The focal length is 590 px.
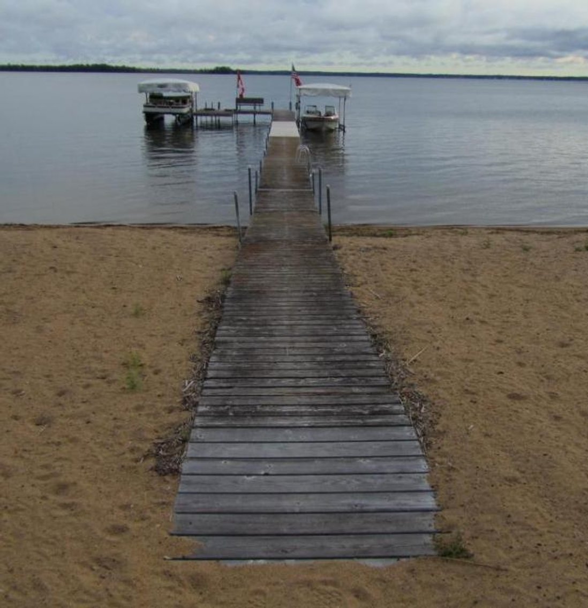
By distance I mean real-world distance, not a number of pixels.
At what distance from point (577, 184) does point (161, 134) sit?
28.0m

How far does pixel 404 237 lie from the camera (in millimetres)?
14602

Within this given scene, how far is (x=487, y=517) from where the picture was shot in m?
4.40

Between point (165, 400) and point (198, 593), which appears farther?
point (165, 400)

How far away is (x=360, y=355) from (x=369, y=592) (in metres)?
3.21

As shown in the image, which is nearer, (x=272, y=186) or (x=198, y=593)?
(x=198, y=593)

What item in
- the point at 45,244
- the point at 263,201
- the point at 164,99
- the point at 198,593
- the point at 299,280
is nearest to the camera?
the point at 198,593

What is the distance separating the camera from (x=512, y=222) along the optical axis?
18.2 m

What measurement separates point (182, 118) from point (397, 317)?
4102 centimetres

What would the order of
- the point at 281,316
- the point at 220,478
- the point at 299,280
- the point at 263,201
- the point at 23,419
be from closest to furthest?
1. the point at 220,478
2. the point at 23,419
3. the point at 281,316
4. the point at 299,280
5. the point at 263,201

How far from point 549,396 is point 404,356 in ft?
5.51

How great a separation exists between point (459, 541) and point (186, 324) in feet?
16.9

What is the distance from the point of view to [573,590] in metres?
3.75

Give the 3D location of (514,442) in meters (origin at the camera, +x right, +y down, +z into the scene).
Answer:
(2.02, 1.26, 5.40)

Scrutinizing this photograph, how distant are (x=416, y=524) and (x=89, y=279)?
25.1 feet

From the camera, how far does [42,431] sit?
5562 millimetres

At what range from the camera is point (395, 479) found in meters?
4.66

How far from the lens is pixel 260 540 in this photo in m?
4.07

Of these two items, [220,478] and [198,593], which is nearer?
[198,593]

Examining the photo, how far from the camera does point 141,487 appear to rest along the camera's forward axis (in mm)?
4723

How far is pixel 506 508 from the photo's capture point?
4.51 m

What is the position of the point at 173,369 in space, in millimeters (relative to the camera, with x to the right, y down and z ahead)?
(-1405, 760, 6875)

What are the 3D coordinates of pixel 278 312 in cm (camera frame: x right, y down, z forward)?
(-21, 11, 796)
